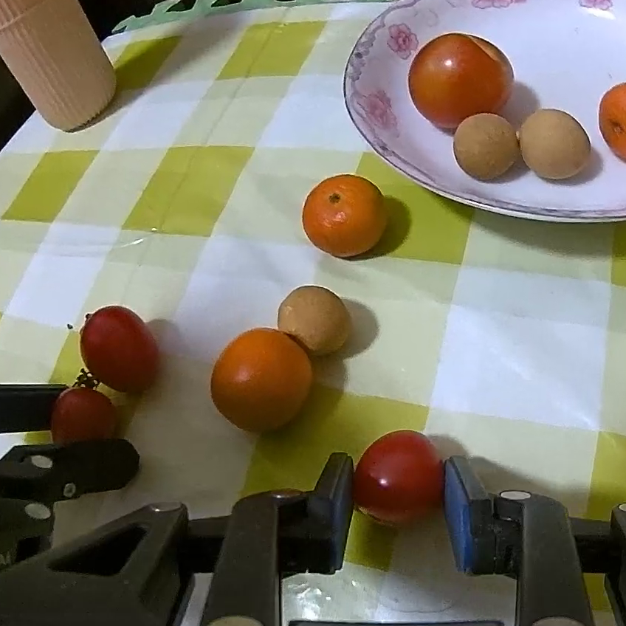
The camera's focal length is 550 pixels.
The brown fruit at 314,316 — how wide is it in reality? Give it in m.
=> 0.026 m
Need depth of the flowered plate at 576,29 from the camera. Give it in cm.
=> 24.7 cm
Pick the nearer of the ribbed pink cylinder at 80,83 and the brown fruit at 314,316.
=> The brown fruit
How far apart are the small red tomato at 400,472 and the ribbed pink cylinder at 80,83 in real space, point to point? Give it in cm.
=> 31.0 cm
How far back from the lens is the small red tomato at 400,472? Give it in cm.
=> 13.7 cm
